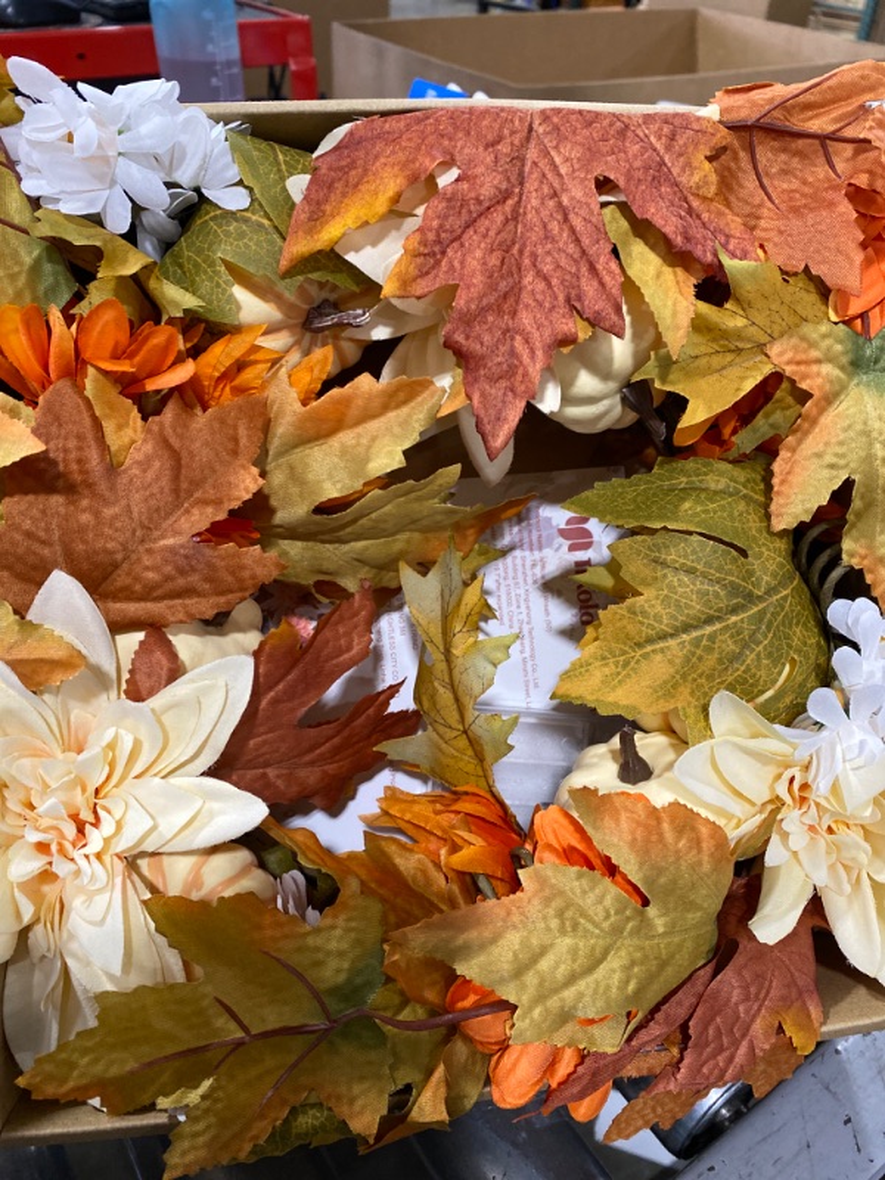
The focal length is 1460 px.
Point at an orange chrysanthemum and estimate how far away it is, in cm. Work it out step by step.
Position in the image: (518, 1058)
Edge pixels: (447, 996), (595, 1117)
Size in pixels = √((595 − 447)² + (1117 − 996)²) = 191 px
Physical size ≈ 5.4 cm
Depth = focal length × physical size ÷ size in pixels = 1460 × 5.4 ÷ 191 = 41.3 cm
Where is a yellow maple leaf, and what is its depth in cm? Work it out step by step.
Position in the image: (345, 468)
Edge pixels: (269, 406), (466, 550)
Size in pixels = √((466 − 269)² + (550 − 406)²) = 244 px
Physical size ≈ 7.8 cm
Depth = focal length × physical size ÷ size in pixels = 1460 × 7.8 ÷ 244 = 46.7 cm
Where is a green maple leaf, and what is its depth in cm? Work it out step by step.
Position in the image: (595, 922)
Edge pixels: (483, 984), (727, 848)
Size in pixels = √((727 − 483)² + (984 − 848)²) = 279 px
Physical size ≈ 7.7 cm
Depth = focal length × physical size ÷ size in pixels = 1460 × 7.7 ÷ 279 = 40.3 cm
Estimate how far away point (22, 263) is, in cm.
44.8
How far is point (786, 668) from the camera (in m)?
0.458
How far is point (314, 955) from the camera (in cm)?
39.9
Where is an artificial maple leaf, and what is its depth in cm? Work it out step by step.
Position in the image: (521, 226)
Edge pixels: (286, 244), (724, 208)
Size in pixels = √((724 − 286)² + (244 − 208)²) = 439 px
Physical size ≈ 13.0 cm
Depth = focal length × physical size ÷ size in pixels = 1460 × 13.0 ÷ 439 = 43.2 cm
